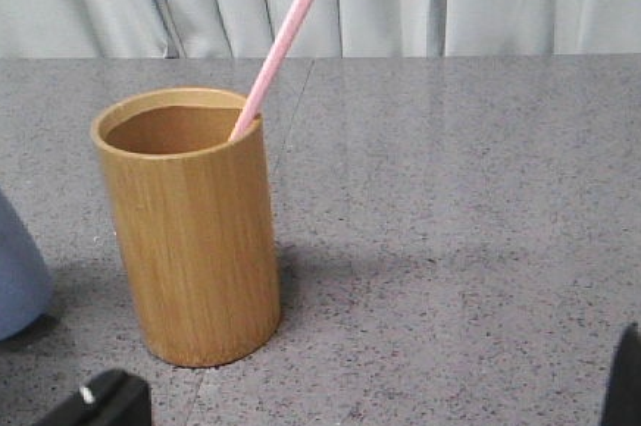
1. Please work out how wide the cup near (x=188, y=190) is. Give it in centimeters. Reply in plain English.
The cup near (x=188, y=190) is approximately 7.7 cm in width.
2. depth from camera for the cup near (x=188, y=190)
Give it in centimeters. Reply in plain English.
Relative to the camera, the cup near (x=188, y=190) sits at a depth of 33.5 cm.
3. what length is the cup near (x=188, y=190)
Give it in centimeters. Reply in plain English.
The object referred to as the cup near (x=188, y=190) is roughly 15.0 cm long.
